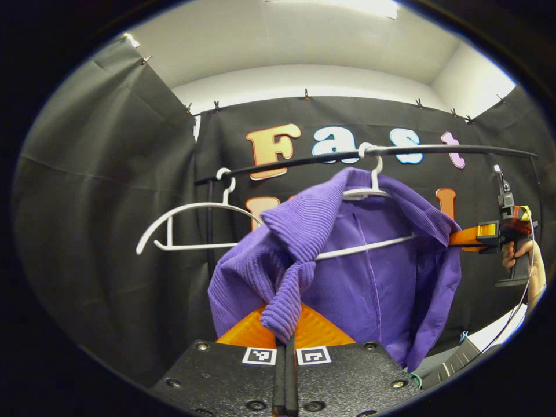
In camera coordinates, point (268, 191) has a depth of 807 mm.
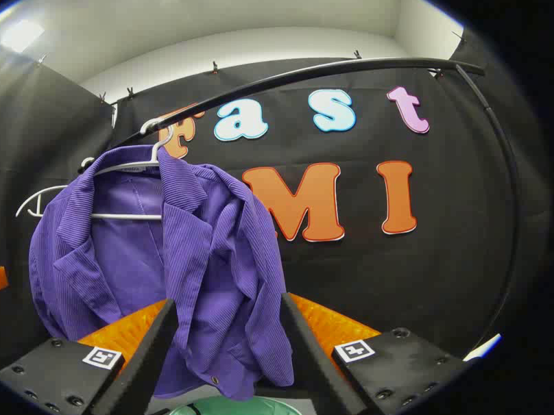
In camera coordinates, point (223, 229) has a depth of 336 mm.
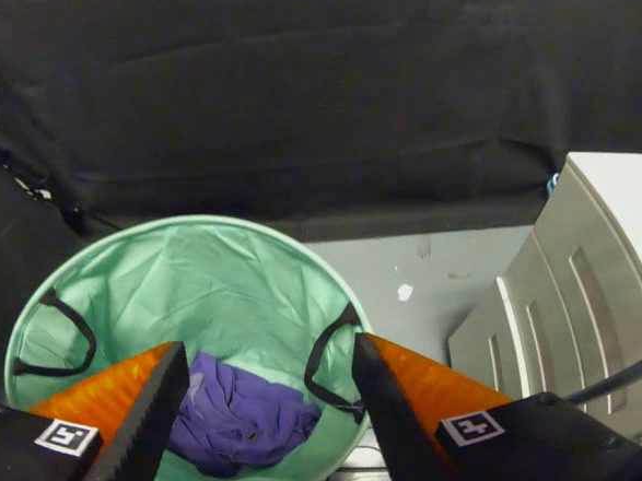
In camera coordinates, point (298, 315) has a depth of 452 mm.
